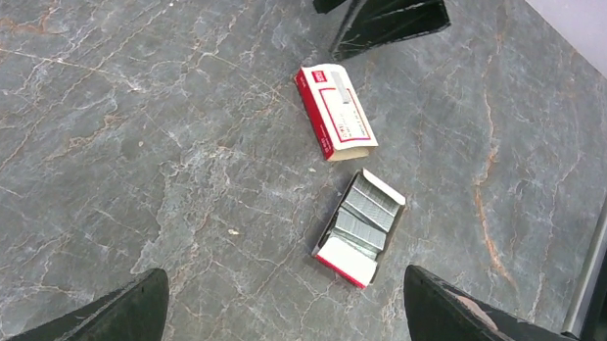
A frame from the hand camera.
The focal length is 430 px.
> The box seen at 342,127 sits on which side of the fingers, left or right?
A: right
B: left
A
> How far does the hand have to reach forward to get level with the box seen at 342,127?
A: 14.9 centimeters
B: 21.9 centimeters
A
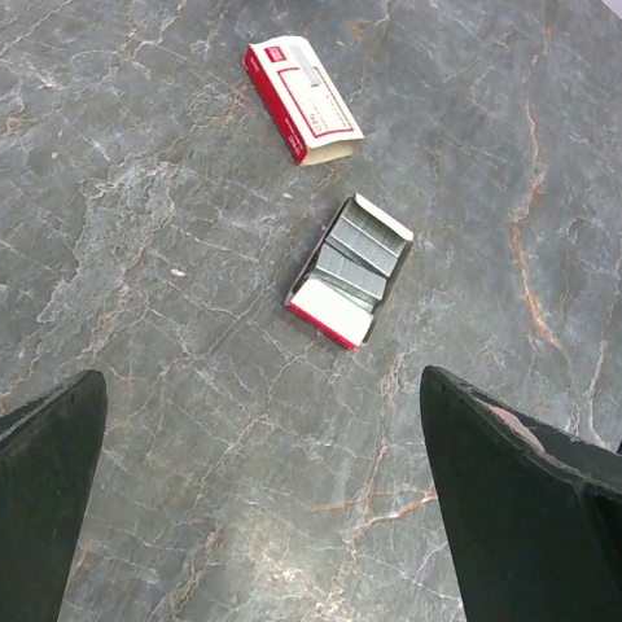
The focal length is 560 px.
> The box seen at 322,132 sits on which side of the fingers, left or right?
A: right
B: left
A
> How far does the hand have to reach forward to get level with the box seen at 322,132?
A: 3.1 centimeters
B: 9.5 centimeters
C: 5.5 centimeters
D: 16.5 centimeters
D
